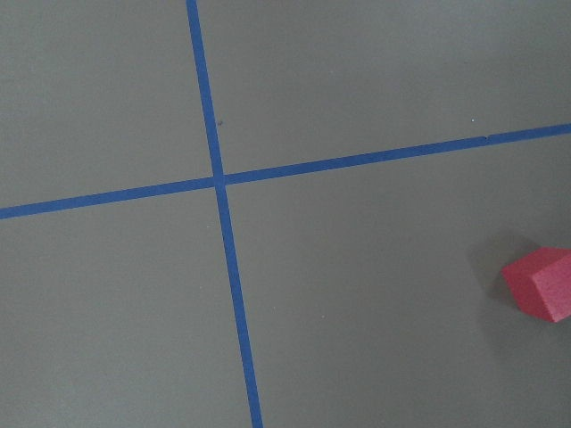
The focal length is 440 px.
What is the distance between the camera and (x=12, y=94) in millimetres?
380

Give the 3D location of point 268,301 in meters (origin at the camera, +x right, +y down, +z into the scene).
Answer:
(-0.050, 0.079, 0.393)

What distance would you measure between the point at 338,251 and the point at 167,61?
228mm

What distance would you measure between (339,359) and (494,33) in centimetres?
33.7

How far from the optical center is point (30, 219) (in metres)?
0.382

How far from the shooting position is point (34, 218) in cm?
38.2

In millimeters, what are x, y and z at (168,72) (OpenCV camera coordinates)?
(-139, -126, 387)

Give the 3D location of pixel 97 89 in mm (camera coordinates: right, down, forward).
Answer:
(-200, -110, 384)

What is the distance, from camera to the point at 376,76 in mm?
400

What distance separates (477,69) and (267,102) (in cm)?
19.9

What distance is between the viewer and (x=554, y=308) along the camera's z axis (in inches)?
13.96

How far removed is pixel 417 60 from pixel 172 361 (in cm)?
35.2

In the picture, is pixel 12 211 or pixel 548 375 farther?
pixel 548 375

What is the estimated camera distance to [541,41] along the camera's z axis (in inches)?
16.25

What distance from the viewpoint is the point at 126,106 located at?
0.385 m

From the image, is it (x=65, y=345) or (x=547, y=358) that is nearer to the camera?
(x=65, y=345)

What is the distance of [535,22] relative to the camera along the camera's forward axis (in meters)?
0.413

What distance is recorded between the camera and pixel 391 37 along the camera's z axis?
0.402 m

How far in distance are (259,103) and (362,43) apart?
0.362ft

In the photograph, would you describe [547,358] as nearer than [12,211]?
No

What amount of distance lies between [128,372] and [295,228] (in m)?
0.196
